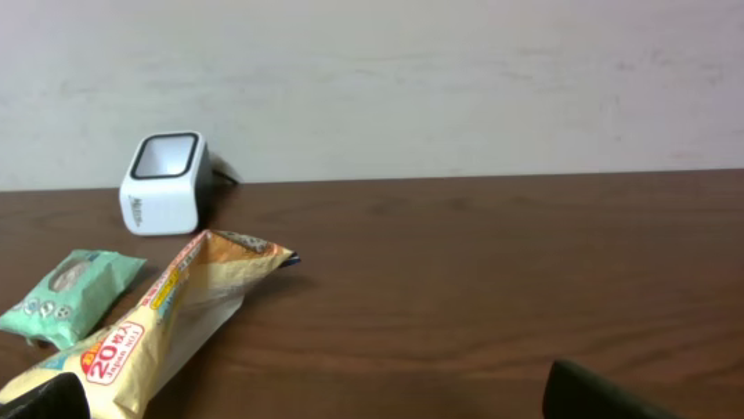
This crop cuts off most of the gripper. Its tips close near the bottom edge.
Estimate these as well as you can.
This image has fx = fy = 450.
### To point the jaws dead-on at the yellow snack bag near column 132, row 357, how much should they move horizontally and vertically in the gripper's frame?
It's 9.8 cm left and 8.8 cm down.

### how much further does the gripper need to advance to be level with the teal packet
The teal packet is 22.9 cm ahead.

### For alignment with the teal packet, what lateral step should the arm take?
Looks like 20.1 cm left.

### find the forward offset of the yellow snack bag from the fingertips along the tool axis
The yellow snack bag: 12.8 cm.

